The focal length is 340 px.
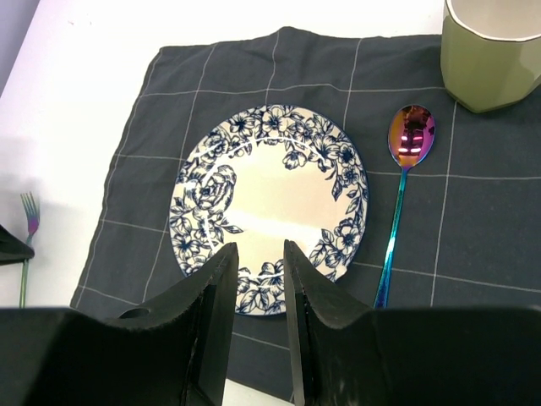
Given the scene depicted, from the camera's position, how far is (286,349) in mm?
307

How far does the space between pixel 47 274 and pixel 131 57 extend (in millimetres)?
333

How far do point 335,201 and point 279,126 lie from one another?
0.103 metres

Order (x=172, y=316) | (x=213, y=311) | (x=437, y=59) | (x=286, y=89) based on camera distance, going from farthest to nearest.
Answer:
(x=286, y=89) → (x=437, y=59) → (x=213, y=311) → (x=172, y=316)

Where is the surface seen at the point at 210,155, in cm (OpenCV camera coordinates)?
(-6.9, -5.7, 38.0)

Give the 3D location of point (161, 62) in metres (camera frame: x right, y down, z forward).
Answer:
(-0.154, -0.198, 0.459)

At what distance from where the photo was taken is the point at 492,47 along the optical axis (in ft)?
0.671

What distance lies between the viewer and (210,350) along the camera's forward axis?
0.279ft

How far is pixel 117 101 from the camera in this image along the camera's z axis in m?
0.482

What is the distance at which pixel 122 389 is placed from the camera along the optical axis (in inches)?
1.78

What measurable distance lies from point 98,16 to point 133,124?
0.876ft

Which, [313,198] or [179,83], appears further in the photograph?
[179,83]

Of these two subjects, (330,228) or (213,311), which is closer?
(213,311)

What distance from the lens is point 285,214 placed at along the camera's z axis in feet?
1.096

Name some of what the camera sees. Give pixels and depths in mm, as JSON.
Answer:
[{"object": "spoon", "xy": [404, 182], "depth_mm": 301}, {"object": "plate", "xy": [269, 203], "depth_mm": 344}]

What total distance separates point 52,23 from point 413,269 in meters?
0.733

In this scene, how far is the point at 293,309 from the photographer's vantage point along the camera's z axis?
90 mm

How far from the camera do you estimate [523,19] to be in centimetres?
21.0
